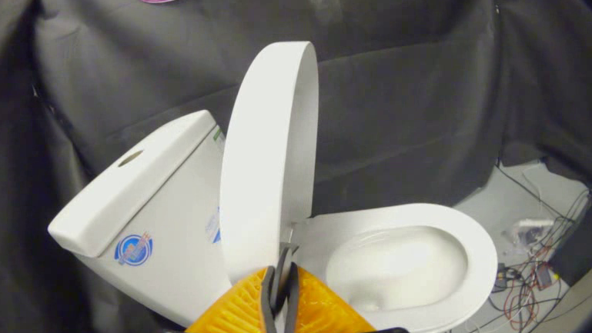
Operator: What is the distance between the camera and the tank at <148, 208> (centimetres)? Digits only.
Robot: 25.9
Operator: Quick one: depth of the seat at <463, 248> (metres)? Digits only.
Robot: 0.359
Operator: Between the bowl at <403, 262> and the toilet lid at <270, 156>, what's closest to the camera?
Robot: toilet lid
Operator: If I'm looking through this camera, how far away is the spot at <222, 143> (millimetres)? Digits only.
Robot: 457
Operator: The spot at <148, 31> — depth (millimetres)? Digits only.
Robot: 440
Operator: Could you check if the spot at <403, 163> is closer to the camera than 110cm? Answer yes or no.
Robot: yes
